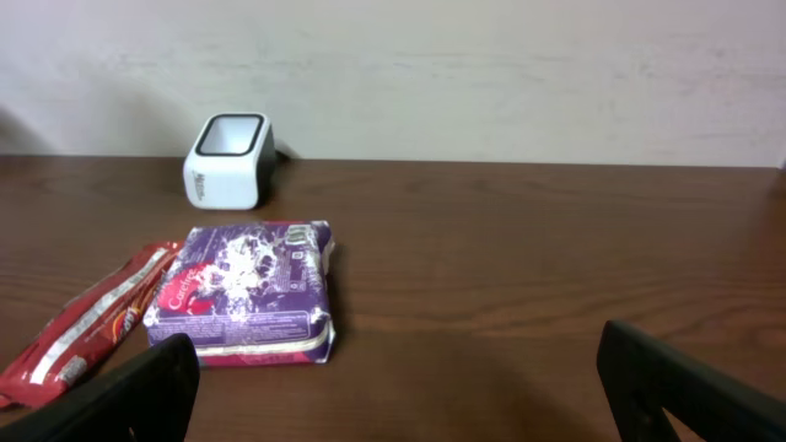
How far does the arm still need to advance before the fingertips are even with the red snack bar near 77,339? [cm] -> 15 centimetres
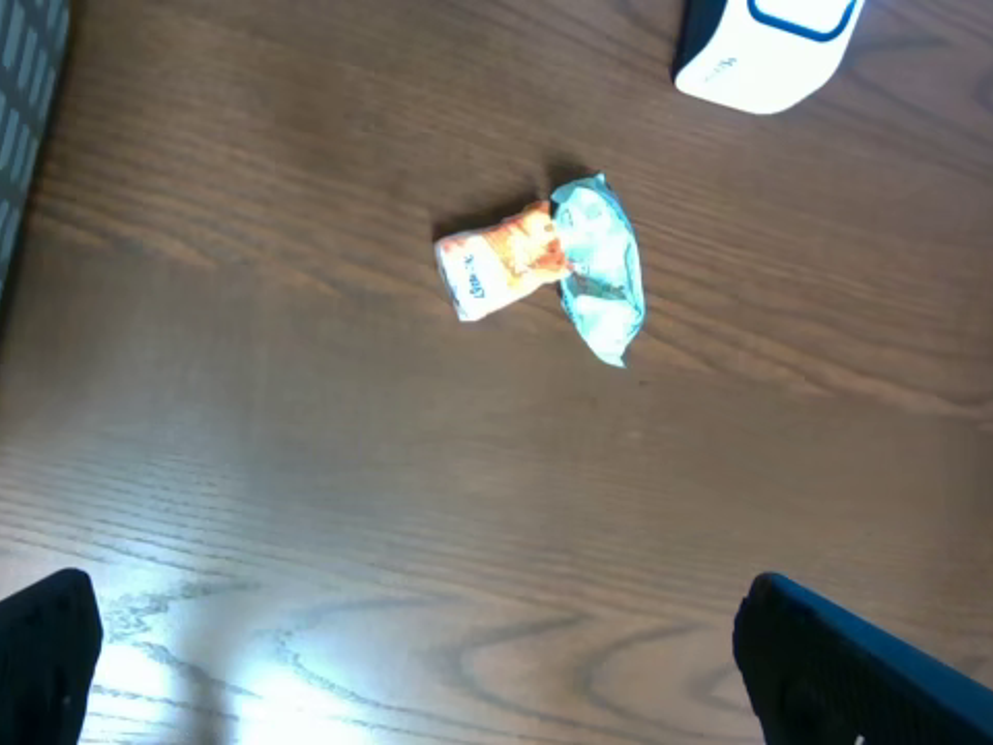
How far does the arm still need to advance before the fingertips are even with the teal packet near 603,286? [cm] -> 32 centimetres
